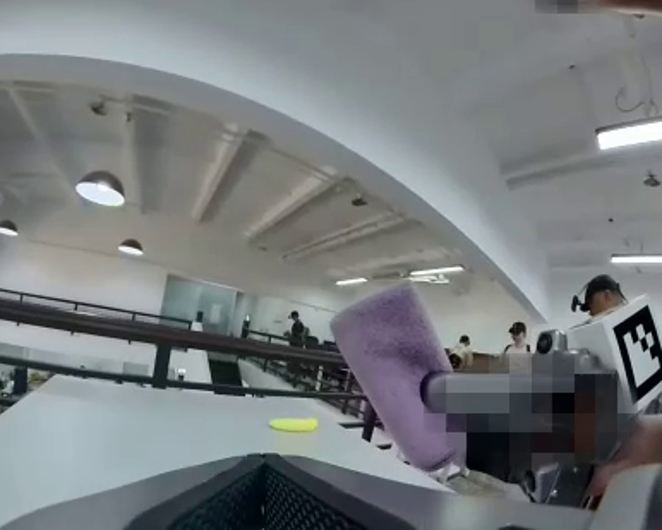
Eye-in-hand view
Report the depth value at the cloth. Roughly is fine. about 165 millimeters
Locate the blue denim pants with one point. blue denim pants not found
